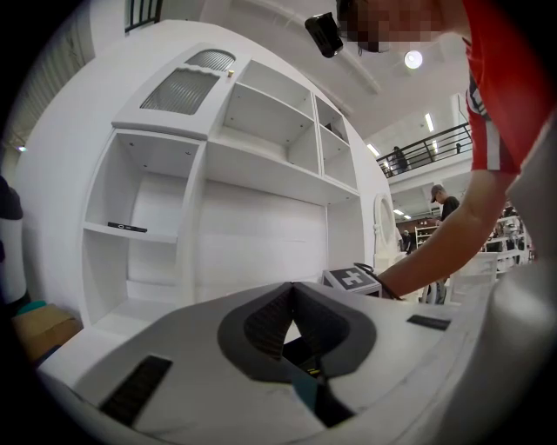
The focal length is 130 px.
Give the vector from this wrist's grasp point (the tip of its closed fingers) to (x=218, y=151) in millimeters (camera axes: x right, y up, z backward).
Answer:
(-181, 249, -206)

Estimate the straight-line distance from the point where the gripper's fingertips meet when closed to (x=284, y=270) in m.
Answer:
0.510

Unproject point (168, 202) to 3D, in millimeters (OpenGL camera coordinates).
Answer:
(-402, 73, -382)

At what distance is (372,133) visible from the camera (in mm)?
2686

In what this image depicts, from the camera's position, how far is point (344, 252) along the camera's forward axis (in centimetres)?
66.5

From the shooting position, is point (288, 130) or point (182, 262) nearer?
point (182, 262)

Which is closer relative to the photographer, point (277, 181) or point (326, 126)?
point (277, 181)

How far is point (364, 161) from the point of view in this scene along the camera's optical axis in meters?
1.315

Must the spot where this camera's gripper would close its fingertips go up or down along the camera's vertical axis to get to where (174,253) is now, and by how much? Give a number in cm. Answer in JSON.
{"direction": "down", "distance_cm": 5.3}

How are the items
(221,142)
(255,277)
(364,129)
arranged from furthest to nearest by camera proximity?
(364,129), (255,277), (221,142)

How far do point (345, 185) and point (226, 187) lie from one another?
1.651ft

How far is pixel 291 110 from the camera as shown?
0.462 meters

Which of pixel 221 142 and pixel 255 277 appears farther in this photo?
pixel 255 277

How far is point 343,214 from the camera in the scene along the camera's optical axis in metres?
0.688

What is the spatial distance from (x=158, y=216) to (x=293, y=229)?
1.864 ft

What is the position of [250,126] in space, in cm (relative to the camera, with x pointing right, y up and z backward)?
(-15.0, 46.9, -54.8)

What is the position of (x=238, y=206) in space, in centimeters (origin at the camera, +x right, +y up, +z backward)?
(-17.8, 6.6, -52.5)

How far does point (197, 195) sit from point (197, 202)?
0.021m

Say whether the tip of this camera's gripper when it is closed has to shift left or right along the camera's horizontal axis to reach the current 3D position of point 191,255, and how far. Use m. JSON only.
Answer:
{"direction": "left", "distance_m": 0.274}

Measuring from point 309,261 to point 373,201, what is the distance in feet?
3.719

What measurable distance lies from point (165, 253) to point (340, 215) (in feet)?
2.686

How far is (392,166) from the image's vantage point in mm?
2514

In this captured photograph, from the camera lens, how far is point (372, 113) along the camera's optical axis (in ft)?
7.963

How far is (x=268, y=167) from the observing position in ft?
1.290

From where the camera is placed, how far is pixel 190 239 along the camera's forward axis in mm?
303

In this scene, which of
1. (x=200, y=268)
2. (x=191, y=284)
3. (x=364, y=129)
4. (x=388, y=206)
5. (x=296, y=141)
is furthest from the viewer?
(x=364, y=129)

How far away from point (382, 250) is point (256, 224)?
1324 mm
